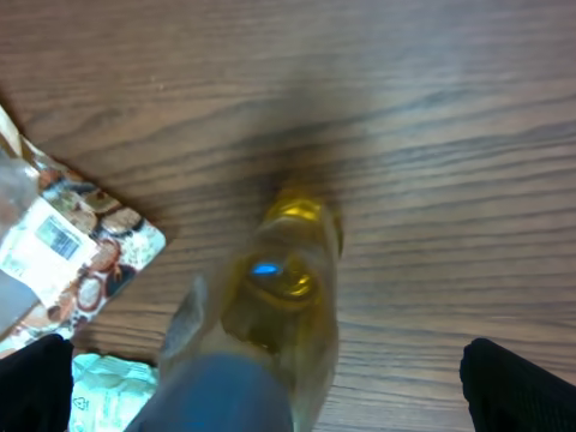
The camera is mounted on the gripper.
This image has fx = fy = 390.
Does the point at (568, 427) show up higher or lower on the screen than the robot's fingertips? lower
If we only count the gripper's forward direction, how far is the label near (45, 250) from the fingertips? about 10 centimeters
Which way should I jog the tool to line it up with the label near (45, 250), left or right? left
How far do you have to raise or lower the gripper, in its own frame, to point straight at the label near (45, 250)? 3 centimeters down
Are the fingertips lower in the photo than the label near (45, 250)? yes
